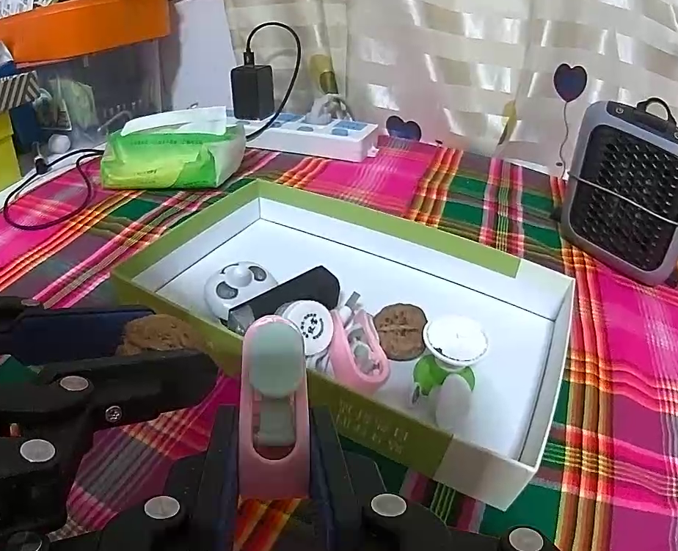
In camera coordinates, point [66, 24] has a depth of 42 centimetres.
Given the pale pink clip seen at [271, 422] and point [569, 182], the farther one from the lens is point [569, 182].
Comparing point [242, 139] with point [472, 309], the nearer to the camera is point [472, 309].
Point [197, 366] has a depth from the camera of 12 centimetres.
